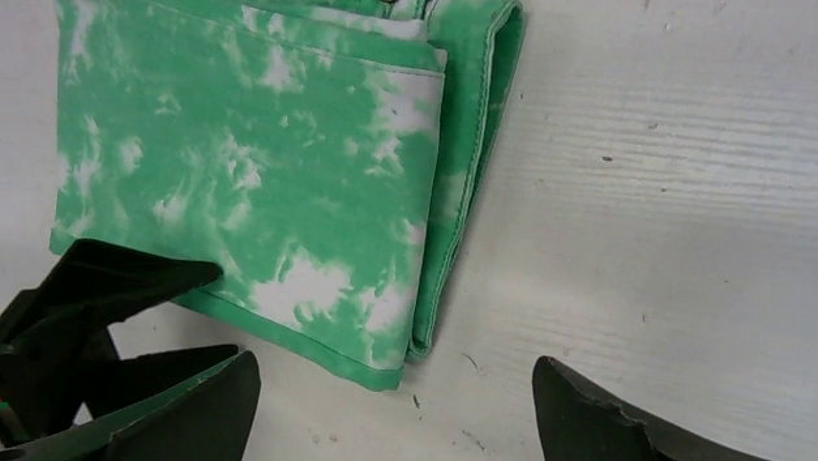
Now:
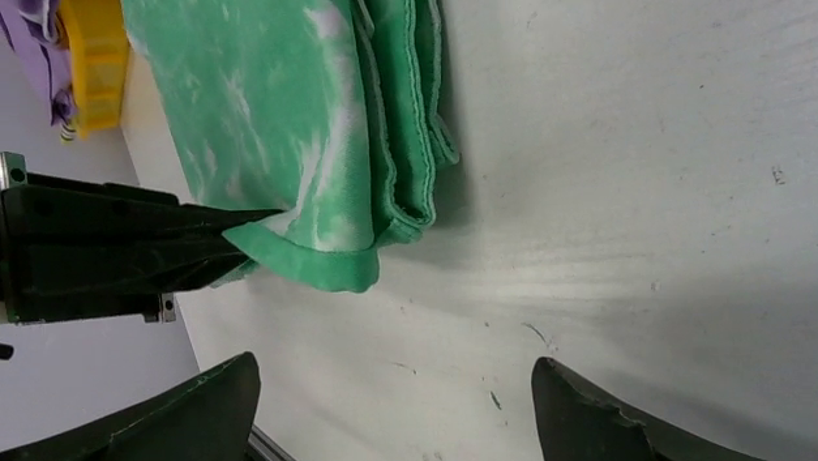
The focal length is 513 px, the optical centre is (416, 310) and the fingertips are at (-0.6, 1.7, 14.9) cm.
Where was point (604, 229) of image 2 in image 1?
[545, 313]
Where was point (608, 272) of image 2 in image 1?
[539, 337]
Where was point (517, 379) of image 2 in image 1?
[442, 389]
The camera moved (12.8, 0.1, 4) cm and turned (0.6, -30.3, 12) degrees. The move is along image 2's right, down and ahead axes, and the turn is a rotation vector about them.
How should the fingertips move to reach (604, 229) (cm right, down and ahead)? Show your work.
Match in image 1: (545, 313)
Lens distortion: small
Corrected for the turn = (545, 313) rotated by (-0.6, 30.3, -12) degrees = (913, 248)
Disparity in x = 913 - 604 = 309 px
Pixels from centre = 913 - 416 = 497 px
Depth = (focal length · move right - pixels from centre · move ahead) / disparity = (513 · 12.8 - 497 · 4) / 309 = (6566.4 - 1988) / 309 = 4578.4 / 309 = 14.8 cm
Right of the camera = (x - centre x) · depth / focal length = (604 - 416) · 14.8 / 513 = 5.4 cm
Down from the camera = (y - centre y) · depth / focal length = (229 - 310) · 14.8 / 513 = -2.3 cm
From the fingertips = (right, down, depth) - fingertips = (5.4, -2.3, 14.8) - (-0.6, 1.7, 14.9) = (6.0, -4.0, -0.1) cm
Would closing now pinch that exact spot? no
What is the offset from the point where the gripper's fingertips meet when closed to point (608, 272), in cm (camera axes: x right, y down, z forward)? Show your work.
Match in image 1: (539, 337)
Lens distortion: small
Corrected for the turn = (539, 337) rotated by (-0.6, 30.3, -12) degrees = (911, 282)
Disparity in x = 911 - 608 = 303 px
Pixels from centre = 911 - 416 = 495 px
Depth = (focal length · move right - pixels from centre · move ahead) / disparity = (513 · 12.8 - 495 · 4) / 303 = (6566.4 - 1980) / 303 = 4586.4 / 303 = 15.1 cm
Right of the camera = (x - centre x) · depth / focal length = (608 - 416) · 15.1 / 513 = 5.7 cm
Down from the camera = (y - centre y) · depth / focal length = (272 - 310) · 15.1 / 513 = -1.1 cm
From the fingertips = (right, down, depth) - fingertips = (5.7, -1.1, 15.1) - (-0.6, 1.7, 14.9) = (6.3, -2.8, 0.2) cm
Would closing now pinch that exact spot? no
